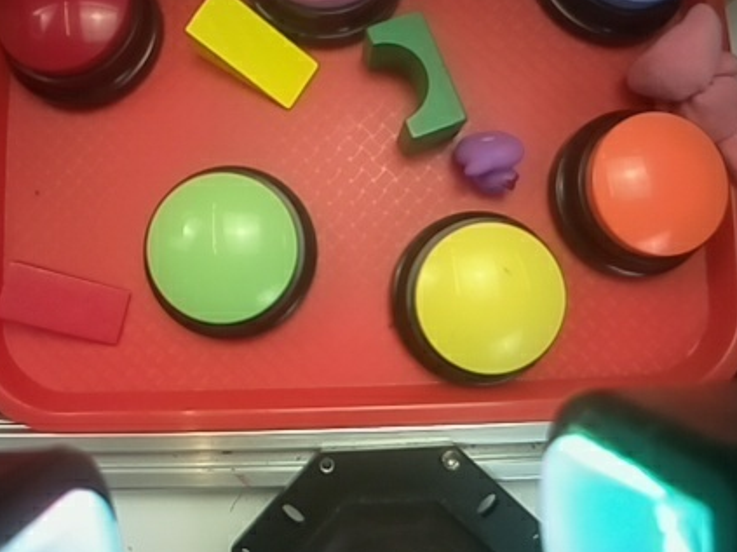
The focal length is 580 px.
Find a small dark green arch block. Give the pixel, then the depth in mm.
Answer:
[419, 89], 291 mm

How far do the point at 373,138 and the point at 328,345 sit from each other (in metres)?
0.109

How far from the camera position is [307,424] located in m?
0.281

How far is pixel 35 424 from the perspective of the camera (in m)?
0.275

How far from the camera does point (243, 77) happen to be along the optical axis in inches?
11.30

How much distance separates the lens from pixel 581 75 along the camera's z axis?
0.309 metres

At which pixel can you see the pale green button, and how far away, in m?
(225, 249), 0.257 m

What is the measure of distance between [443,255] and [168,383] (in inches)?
5.98

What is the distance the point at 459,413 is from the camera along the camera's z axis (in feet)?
0.917

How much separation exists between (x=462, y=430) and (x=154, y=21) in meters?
0.262

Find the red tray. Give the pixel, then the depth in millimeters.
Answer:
[333, 364], 290 millimeters

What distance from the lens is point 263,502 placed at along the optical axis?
287 mm

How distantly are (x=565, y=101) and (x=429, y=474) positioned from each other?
0.203m

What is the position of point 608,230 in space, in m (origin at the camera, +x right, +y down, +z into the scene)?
(0.114, -0.021, 0.274)

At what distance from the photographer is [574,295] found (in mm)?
296

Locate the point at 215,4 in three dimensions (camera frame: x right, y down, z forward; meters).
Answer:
(-0.075, -0.134, 0.275)

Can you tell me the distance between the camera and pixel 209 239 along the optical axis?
257 mm
